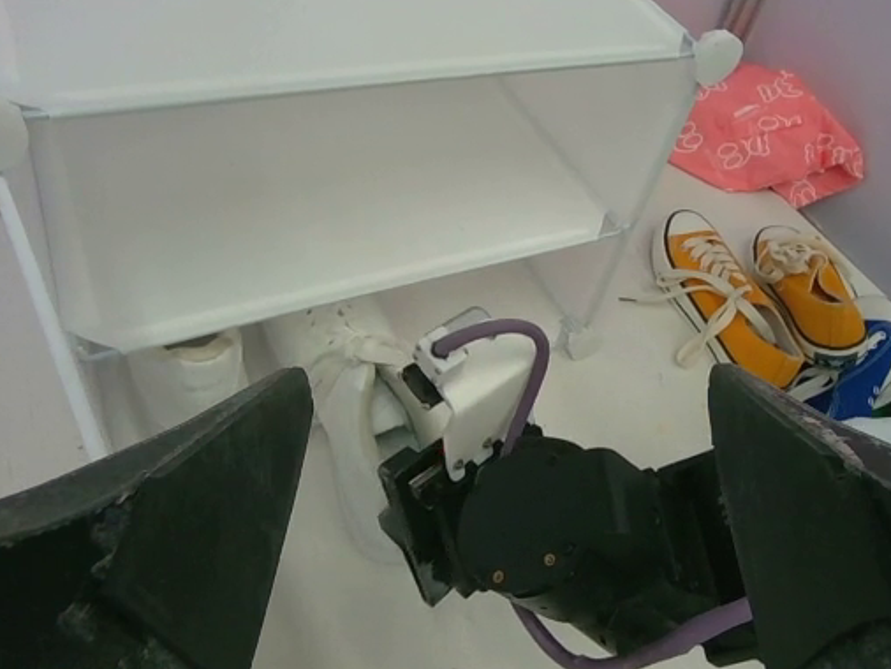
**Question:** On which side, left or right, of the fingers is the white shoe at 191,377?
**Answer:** That's left.

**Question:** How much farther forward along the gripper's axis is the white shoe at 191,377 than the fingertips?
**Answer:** Estimated 169 millimetres.

